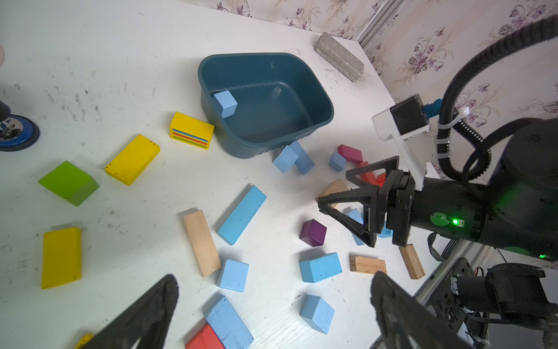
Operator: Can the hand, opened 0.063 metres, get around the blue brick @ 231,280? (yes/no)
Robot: yes
